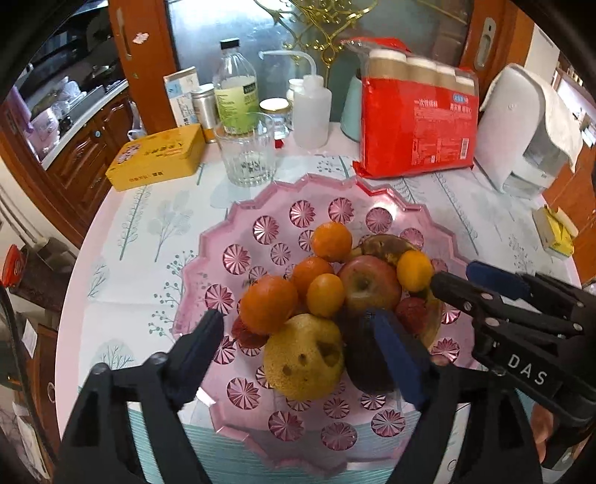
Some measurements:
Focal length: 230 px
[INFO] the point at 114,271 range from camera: 24.9 cm
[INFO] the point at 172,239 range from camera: 27.5 cm
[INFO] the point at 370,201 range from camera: 23.8 cm
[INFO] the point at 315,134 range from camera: 35.2 cm
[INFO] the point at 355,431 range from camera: 13.8 cm
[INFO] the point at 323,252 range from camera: 21.9 cm
